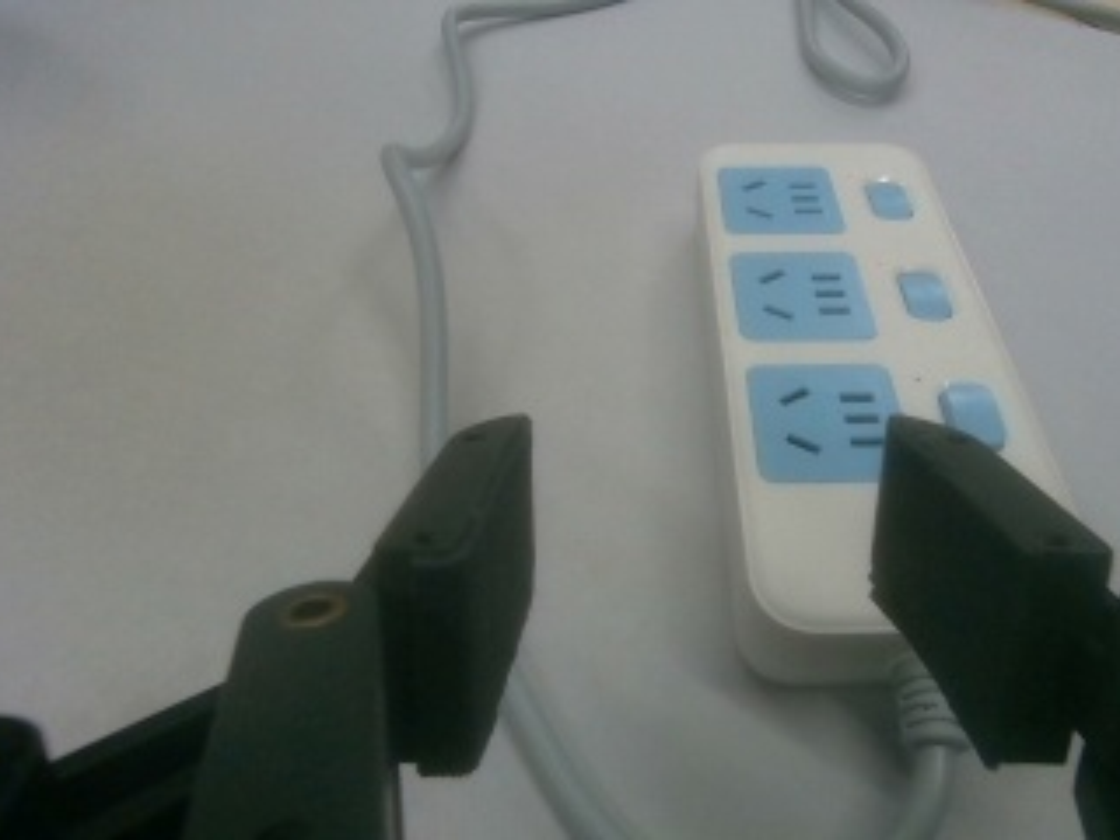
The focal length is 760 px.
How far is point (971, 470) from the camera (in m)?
0.084
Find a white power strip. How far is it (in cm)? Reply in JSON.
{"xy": [859, 341], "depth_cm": 18.6}
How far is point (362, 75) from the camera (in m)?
0.324
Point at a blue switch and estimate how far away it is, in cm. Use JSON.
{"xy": [967, 400], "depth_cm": 17.4}
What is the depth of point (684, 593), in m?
0.176
